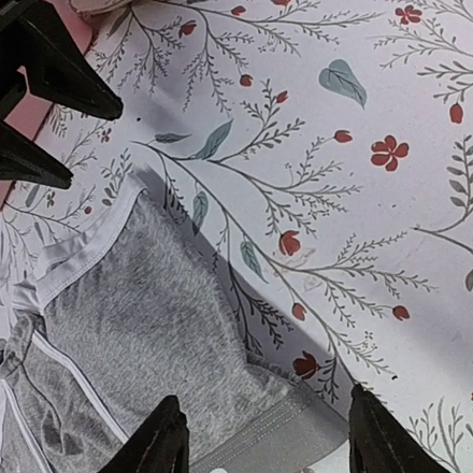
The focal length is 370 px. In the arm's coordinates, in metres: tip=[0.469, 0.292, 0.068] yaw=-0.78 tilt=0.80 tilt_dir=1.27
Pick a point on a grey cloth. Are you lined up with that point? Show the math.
Grey cloth: pixel (143, 317)
Where the gripper would land if lowered straight down: (328, 376)
Offset right in the image ~ -0.101 m
Offset up in the image ~ 0.025 m
Image right, in the arm's axes = (cos(yaw), sin(yaw)) = (cos(-0.78), sin(-0.78)) = (0.711, -0.703)
Image up, in the arm's axes = (-sin(yaw), cos(yaw)) = (0.703, 0.711)
Move = offset right * image right + offset up * image up = -0.101 * (0.711, -0.703) + 0.025 * (0.703, 0.711) = (-0.054, 0.089) m
New position = tip + move = (0.469, 0.292) + (-0.054, 0.089) = (0.415, 0.381) m
Length of the move = sqrt((-0.054)**2 + 0.089**2) = 0.104 m
Lined up (within 0.02 m)? 0.104 >= 0.02, so no
